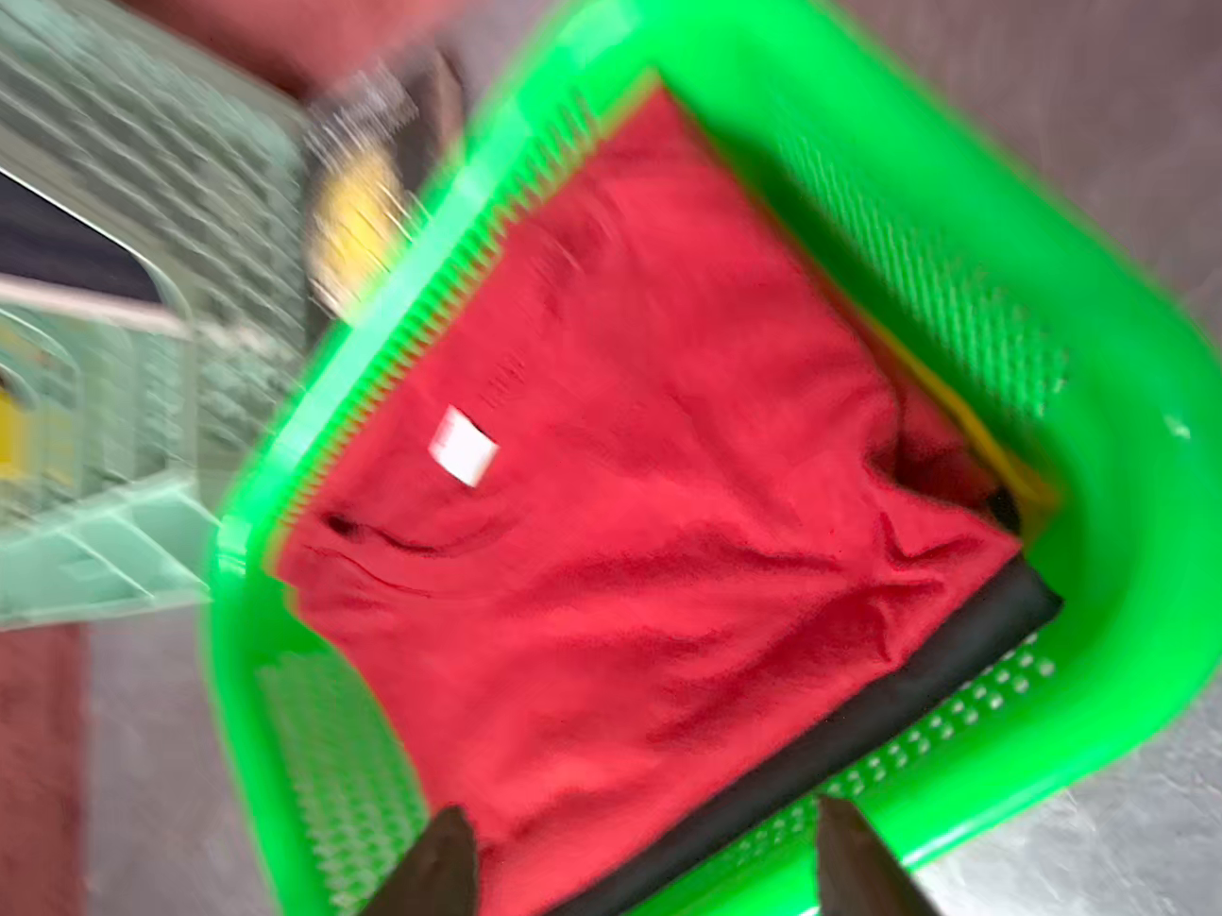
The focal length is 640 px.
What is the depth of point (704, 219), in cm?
24.0
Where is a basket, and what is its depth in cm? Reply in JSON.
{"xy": [1020, 308], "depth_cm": 16.0}
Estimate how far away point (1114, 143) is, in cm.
22.2
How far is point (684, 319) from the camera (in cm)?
24.8
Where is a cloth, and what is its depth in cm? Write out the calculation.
Location: (699, 544)
Endpoints: (424, 353), (771, 754)
Apparent span = √((771 − 424)² + (754 − 353)²) = 530 px
Actual span ≈ 21.2 cm
Distance from the camera = focal length × actual span / apparent span = 640 × 21.2 / 530 = 25.6 cm
